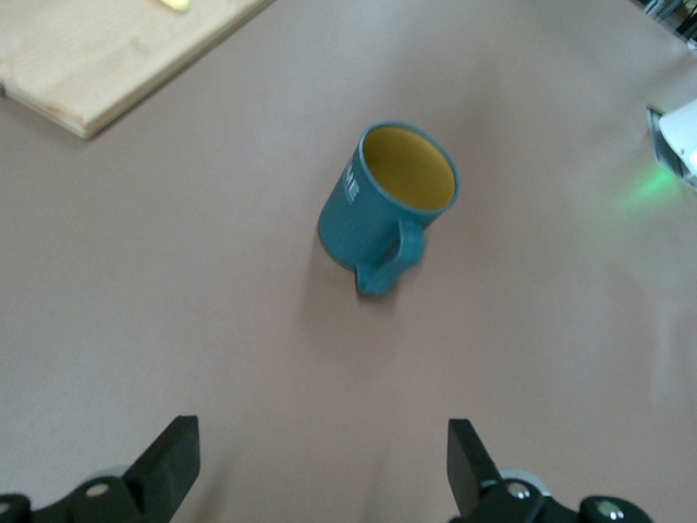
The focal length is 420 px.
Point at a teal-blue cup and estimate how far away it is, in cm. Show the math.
Location: (398, 184)
Opposite edges: (348, 267), (428, 135)
Size in pixels = √((428 − 348)² + (267 − 135)²) = 154 px
Real size ≈ 12.1 cm
Depth = focal length × real size / size in pixels = 420 × 12.1 / 154 = 33.0 cm
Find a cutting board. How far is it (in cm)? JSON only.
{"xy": [81, 60], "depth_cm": 32.5}
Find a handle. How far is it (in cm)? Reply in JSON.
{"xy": [376, 278], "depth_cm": 31.8}
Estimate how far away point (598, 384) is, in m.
0.408
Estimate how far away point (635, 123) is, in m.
0.763
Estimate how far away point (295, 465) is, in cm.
26.6
